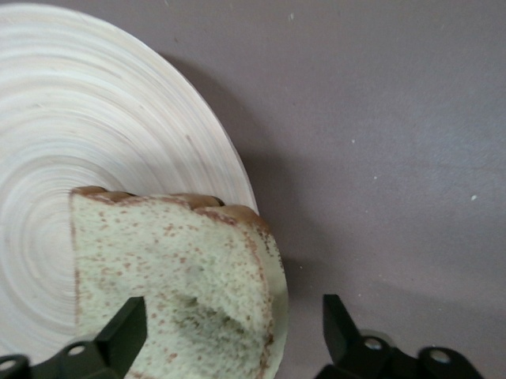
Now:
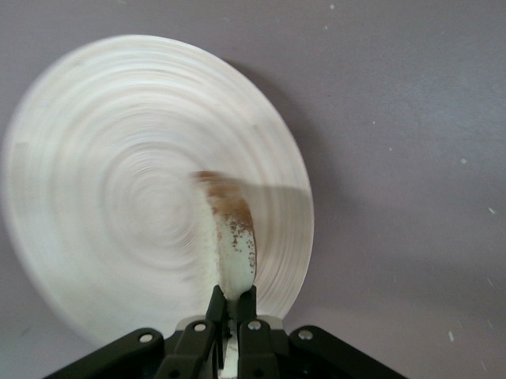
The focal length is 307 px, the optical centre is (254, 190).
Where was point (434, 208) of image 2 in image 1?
[434, 260]
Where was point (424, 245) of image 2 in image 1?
[420, 311]
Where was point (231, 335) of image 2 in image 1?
moved
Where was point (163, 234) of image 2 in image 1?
[69, 281]
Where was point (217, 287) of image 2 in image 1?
on the gripper
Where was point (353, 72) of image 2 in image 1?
[326, 74]
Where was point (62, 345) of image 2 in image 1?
out of view
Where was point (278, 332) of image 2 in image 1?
on the gripper
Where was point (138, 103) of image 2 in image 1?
[41, 103]
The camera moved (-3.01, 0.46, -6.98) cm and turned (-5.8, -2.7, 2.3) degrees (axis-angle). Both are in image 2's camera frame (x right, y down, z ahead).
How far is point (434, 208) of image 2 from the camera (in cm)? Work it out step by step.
In image 1: (434, 260)
Lens distortion: small
Without the rotation = (434, 260) rotated by (5.8, 2.7, -2.3) degrees = (453, 222)
Parallax in x = 453 - 434 = 19 px
Pixels from centre = 453 - 254 = 199 px
Depth = (focal length · move right - pixels from centre · move ahead) / parallax = (307 · (-3.01) - 199 · (-6.98)) / 19 = (-924.07 - (-1389.02)) / 19 = 464.95 / 19 = 24.5 cm
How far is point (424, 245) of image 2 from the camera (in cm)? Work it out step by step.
In image 1: (420, 311)
Lens distortion: small
Without the rotation = (420, 311) rotated by (5.8, 2.7, -2.3) degrees = (437, 272)
Parallax in y = 272 - 245 = 27 px
Pixels from centre = 272 - 190 = 82 px
Depth = (focal length · move down - pixels from centre · move ahead) / parallax = (307 · 0.46 - 82 · (-6.98)) / 27 = (141.22 - (-572.36)) / 27 = 713.58 / 27 = 26.4 cm
